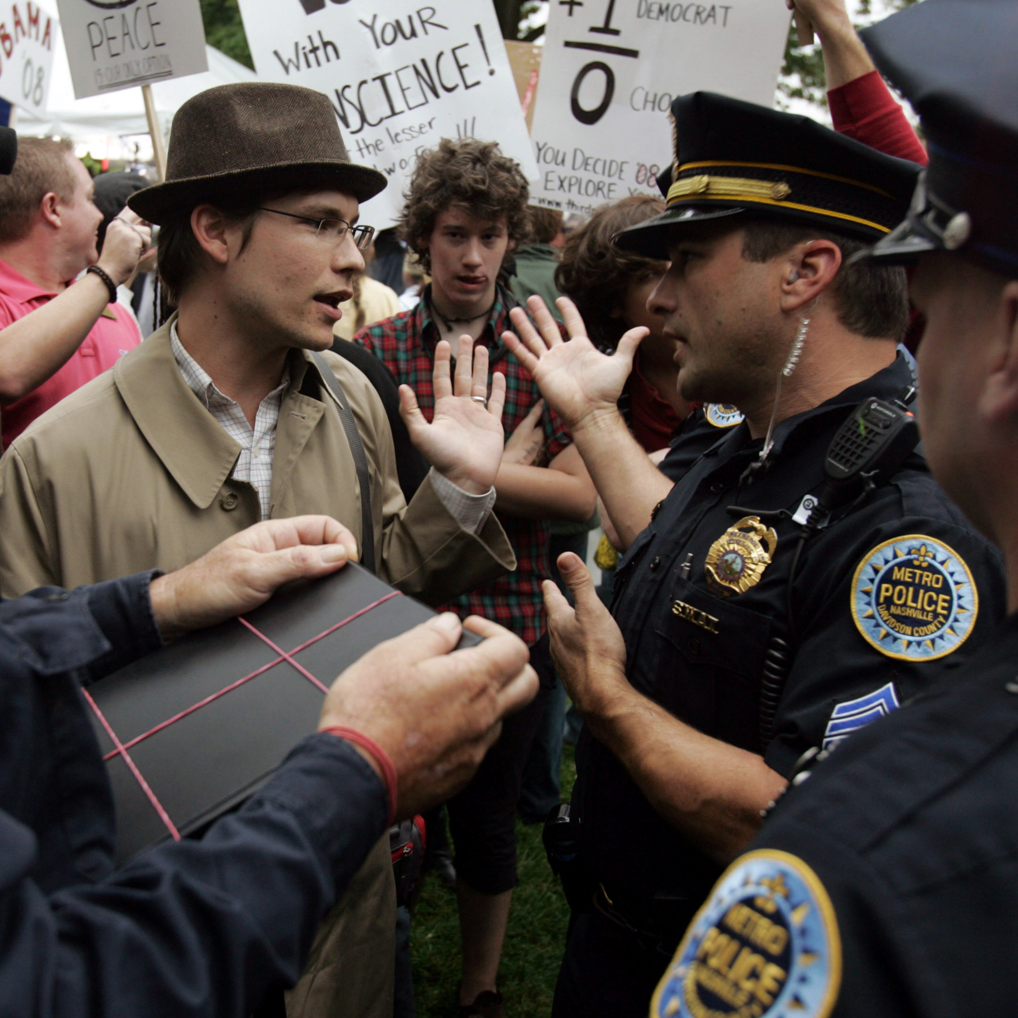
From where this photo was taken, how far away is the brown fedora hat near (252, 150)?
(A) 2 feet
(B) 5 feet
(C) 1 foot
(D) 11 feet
B
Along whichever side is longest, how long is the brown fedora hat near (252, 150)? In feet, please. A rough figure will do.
1 foot.
